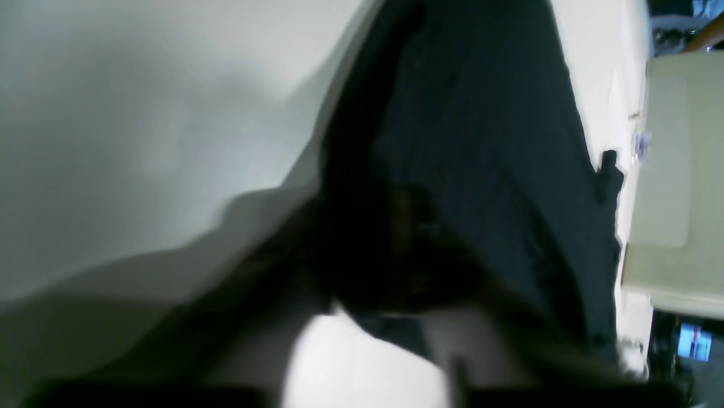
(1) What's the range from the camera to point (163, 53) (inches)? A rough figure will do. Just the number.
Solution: 3
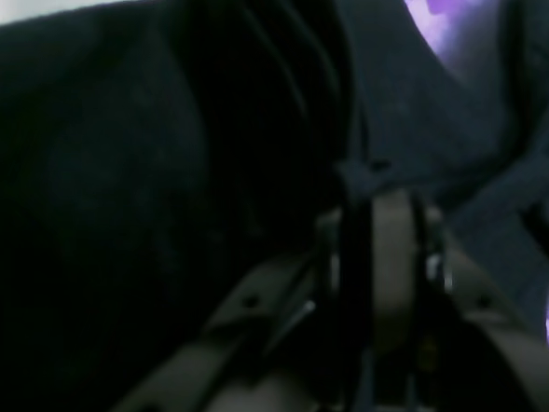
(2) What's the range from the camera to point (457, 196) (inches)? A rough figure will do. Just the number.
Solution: 7
